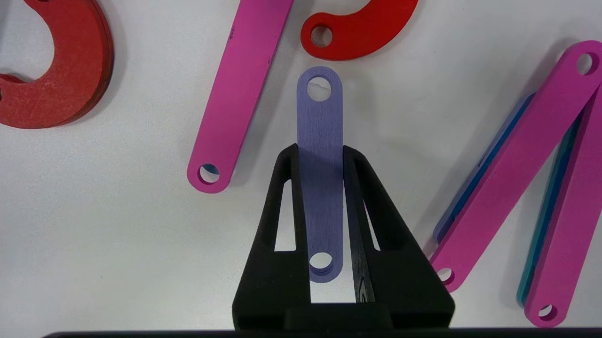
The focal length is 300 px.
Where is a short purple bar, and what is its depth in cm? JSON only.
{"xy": [319, 117], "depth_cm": 12.0}
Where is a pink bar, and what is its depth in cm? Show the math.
Location: (239, 94)
Edges: (213, 84), (258, 99)
Size in pixels = √((258 − 213)² + (99 − 84)²) = 47 px
Actual size ≈ 2.0 cm
Distance = focal length × actual size ÷ size in pixels = 300 × 2.0 ÷ 47 = 12.8 cm
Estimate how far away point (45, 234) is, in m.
0.150
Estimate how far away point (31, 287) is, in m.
0.155
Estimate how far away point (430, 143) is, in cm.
14.7
